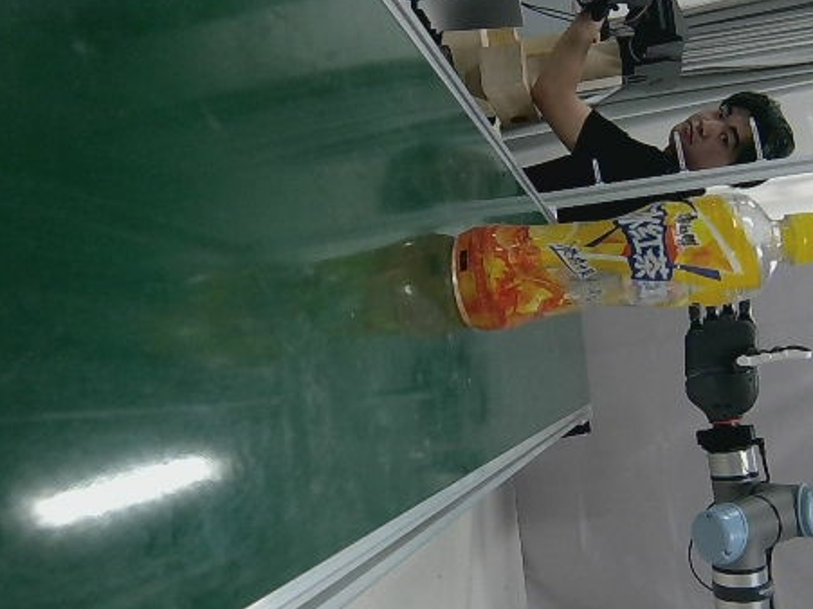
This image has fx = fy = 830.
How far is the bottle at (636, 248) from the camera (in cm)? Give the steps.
Actual size ≈ 5.8 cm
Endpoints: (633, 214), (643, 305)
Size in the image = √((643 - 633)² + (305 - 214)²) = 92 px
Distance = focal length · actual size / size in the image = 830 · 5.8 / 92 = 52.3 cm
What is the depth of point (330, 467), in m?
0.284
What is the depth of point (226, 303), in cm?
22.2
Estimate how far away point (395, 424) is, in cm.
35.9
